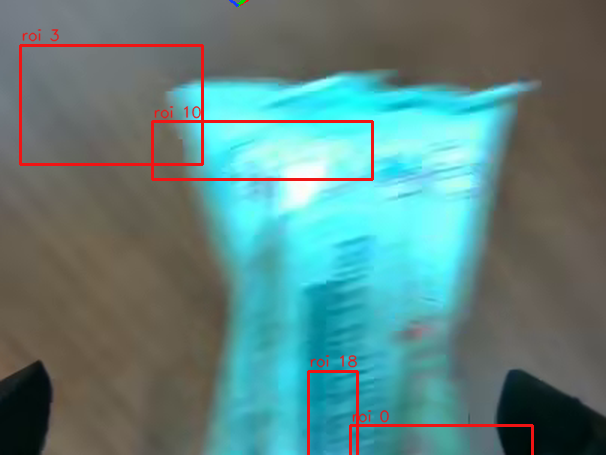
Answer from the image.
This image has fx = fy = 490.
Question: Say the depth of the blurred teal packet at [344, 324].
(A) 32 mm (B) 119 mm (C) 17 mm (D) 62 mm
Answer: (B) 119 mm

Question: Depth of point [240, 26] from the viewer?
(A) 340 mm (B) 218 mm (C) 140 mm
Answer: (C) 140 mm

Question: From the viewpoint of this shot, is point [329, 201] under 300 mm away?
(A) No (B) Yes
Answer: (B) Yes

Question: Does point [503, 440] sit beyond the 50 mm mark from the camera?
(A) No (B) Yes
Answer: (B) Yes

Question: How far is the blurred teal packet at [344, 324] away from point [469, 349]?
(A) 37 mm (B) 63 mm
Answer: (B) 63 mm

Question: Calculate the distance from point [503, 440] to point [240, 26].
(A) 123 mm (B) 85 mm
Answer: (A) 123 mm

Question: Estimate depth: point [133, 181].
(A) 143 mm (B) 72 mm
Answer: (A) 143 mm

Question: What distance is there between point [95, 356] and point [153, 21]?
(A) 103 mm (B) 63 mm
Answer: (A) 103 mm

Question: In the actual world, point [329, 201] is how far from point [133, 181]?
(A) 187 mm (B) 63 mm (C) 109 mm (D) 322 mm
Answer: (B) 63 mm

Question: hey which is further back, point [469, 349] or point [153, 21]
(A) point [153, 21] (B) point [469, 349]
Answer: (B) point [469, 349]

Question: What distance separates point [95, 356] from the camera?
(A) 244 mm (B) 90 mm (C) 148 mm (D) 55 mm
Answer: (C) 148 mm

